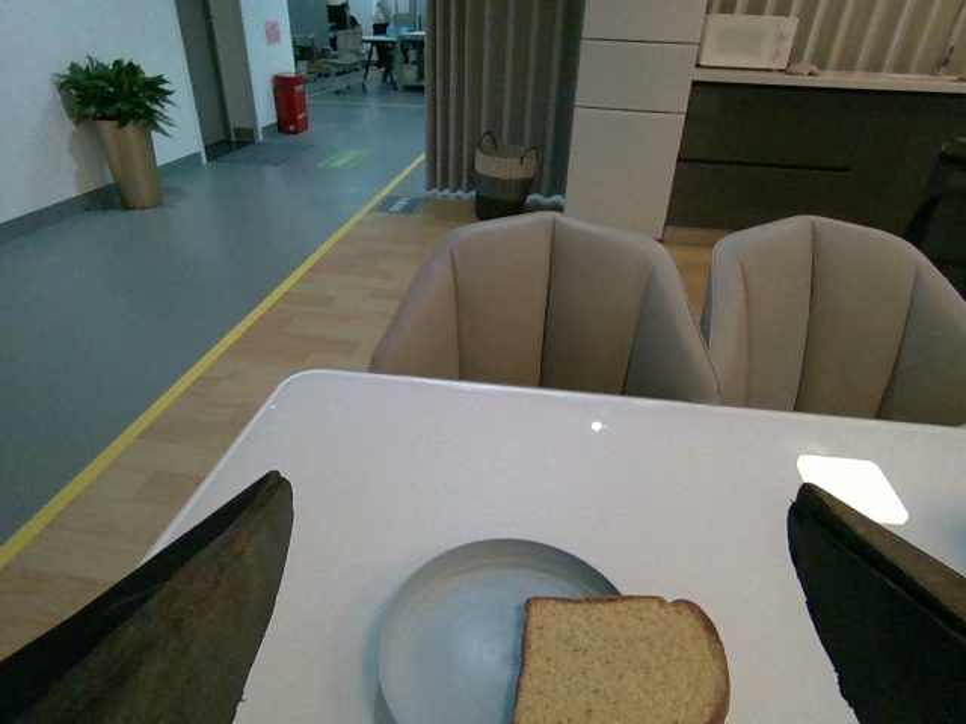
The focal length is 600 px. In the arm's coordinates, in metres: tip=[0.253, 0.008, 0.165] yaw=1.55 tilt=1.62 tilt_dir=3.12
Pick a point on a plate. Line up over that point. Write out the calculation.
Plate: at (455, 625)
Spot straight below the gripper: below the picture
Gap right in the picture: about -0.018 m
Gap up in the picture: about 0.250 m
Picture right, in the arm's axes = (cos(yaw), sin(yaw)) = (cos(1.55), sin(1.55)) = (0.021, 1.000)
Picture up, in the arm's axes = (-sin(yaw), cos(yaw)) = (-1.000, 0.021)
Move = gap right * picture right + gap up * picture up = -0.018 * (0.021, 1.000) + 0.250 * (-1.000, 0.021) = (-0.250, -0.013) m
Target = tip + move = (0.253, 0.008) + (-0.250, -0.013) = (0.003, -0.005) m
Length of the move = sqrt((-0.250)^2 + (-0.013)^2) = 0.250 m
Lined up already (within 0.02 m)? 0.250 >= 0.02, so no
